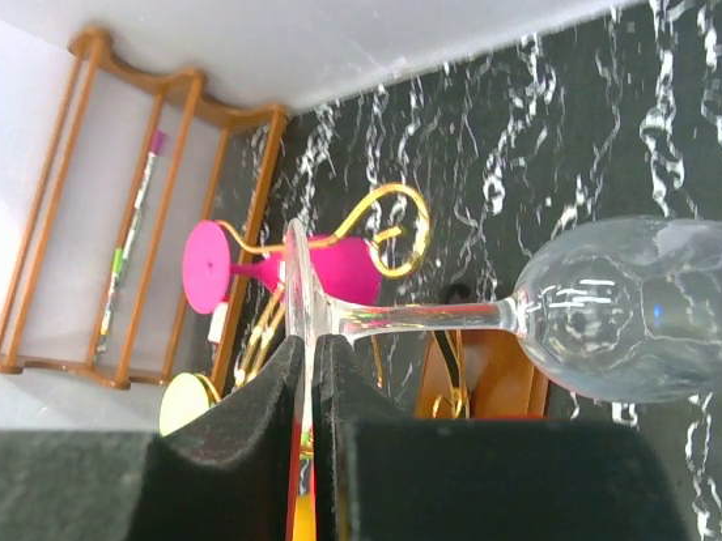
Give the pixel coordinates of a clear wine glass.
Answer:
(635, 311)

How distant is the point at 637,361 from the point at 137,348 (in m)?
0.855

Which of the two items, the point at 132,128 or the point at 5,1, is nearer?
the point at 5,1

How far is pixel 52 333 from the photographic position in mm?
776

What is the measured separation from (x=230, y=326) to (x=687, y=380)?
70.7 centimetres

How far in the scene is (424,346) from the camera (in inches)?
22.87

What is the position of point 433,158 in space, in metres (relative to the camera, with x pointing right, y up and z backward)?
(0.088, 0.135, -0.632)

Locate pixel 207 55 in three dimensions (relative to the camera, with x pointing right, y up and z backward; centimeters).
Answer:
(-22.6, 31.5, -75.3)

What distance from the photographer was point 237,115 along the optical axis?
0.899 meters

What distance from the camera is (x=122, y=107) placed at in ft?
2.761

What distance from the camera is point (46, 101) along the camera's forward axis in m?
0.765

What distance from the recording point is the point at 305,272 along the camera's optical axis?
0.497 feet

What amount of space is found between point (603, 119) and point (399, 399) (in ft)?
1.177

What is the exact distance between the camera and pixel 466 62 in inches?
24.91

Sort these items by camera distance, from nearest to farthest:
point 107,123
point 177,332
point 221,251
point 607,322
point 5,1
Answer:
point 607,322 < point 221,251 < point 5,1 < point 107,123 < point 177,332

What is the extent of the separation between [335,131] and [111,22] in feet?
1.130

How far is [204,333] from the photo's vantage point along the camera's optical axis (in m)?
0.880

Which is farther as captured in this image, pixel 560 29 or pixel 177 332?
pixel 177 332
